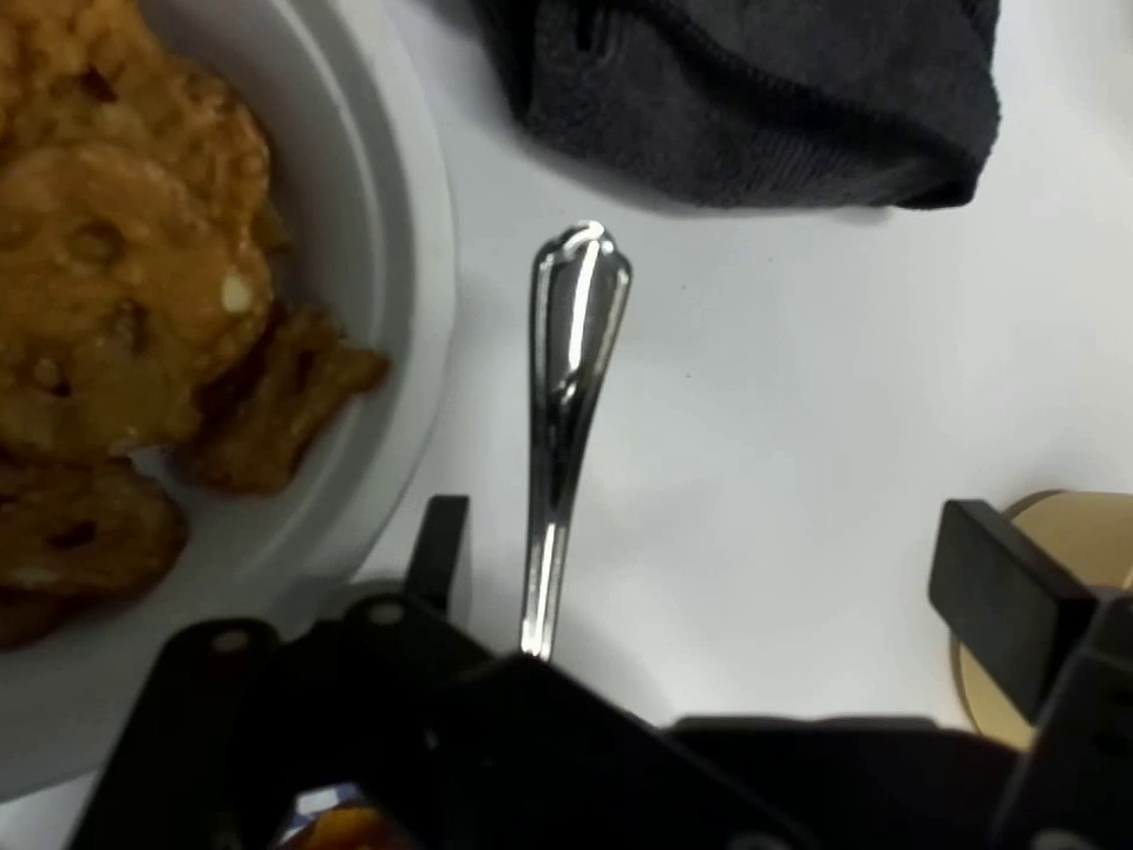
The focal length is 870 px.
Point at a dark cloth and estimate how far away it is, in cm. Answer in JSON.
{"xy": [747, 102], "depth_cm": 20.3}
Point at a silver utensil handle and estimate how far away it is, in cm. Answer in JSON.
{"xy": [580, 281], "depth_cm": 15.1}
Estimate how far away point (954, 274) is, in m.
0.264
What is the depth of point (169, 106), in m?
0.144
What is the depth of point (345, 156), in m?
0.145
